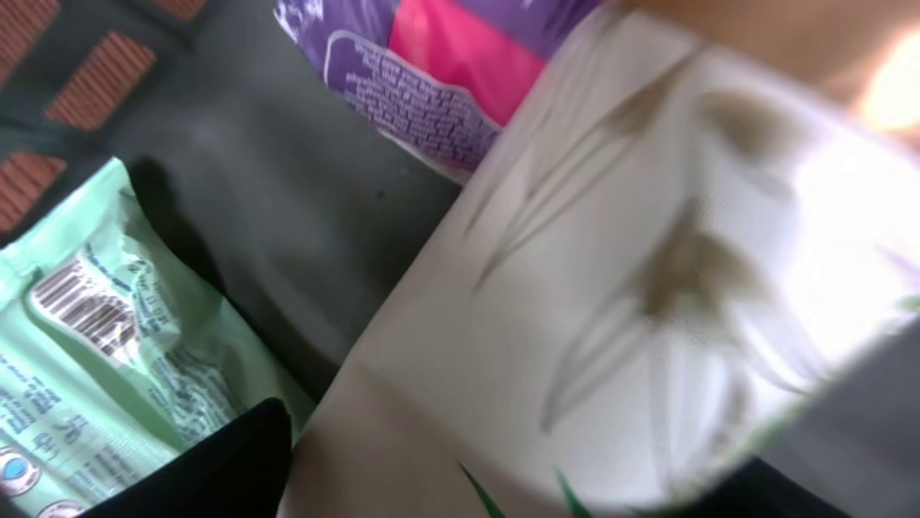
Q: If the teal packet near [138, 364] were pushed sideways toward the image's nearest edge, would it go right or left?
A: left
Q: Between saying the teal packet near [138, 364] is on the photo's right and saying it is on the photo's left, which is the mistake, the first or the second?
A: the first
